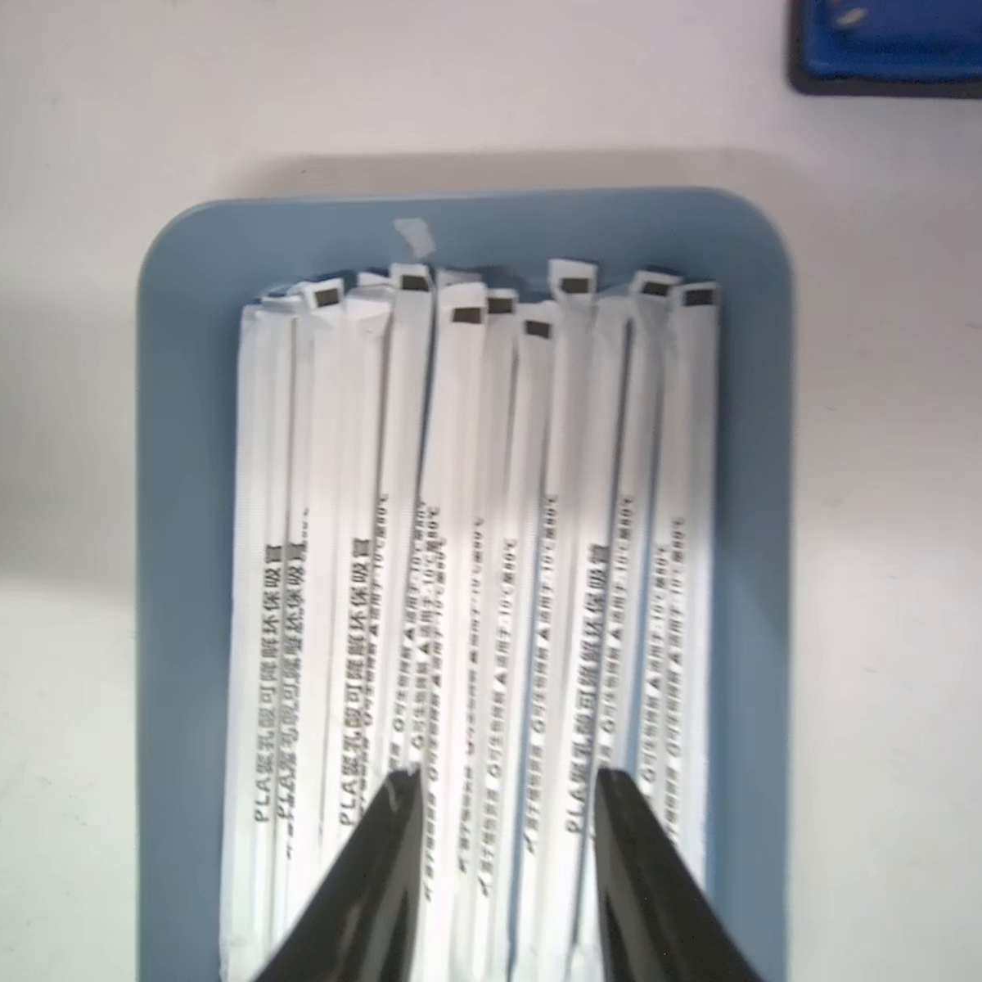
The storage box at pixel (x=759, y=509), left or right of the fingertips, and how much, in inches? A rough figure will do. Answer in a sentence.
The off-center distance of the storage box at pixel (x=759, y=509) from the gripper centerline is 3 inches to the right.

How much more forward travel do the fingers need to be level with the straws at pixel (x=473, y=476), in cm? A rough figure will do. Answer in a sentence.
In the pointing direction, the distance still to close between the jaws and the straws at pixel (x=473, y=476) is 10 centimetres.

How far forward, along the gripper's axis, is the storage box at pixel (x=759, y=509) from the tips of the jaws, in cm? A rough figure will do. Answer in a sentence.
Depth-wise, along the approach, the storage box at pixel (x=759, y=509) lies in front of the fingers by 8 centimetres.

